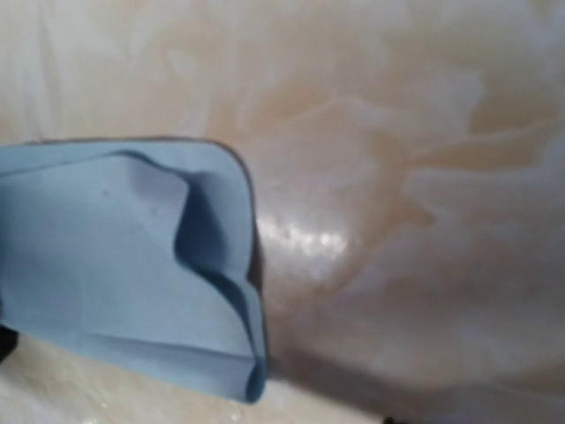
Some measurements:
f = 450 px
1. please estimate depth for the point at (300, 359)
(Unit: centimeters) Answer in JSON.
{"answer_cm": 10.3}
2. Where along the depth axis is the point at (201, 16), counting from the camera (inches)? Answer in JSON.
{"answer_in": 3.4}
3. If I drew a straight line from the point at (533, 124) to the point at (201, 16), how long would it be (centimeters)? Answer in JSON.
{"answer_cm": 6.6}
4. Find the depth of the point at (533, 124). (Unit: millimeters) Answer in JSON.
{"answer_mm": 66}
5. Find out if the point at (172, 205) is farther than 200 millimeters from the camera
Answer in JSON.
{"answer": false}
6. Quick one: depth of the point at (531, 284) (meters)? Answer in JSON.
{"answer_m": 0.073}
